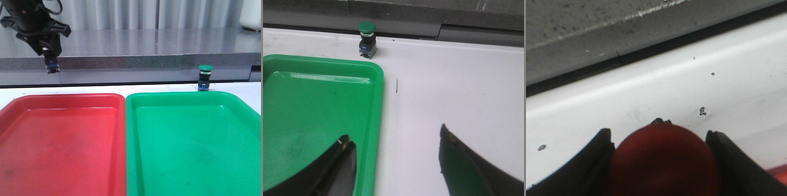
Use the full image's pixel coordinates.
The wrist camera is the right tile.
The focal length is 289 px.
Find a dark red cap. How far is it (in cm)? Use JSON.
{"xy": [664, 178], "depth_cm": 9.5}
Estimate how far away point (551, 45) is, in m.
0.181
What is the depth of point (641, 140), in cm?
10.1
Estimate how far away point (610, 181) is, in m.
0.098
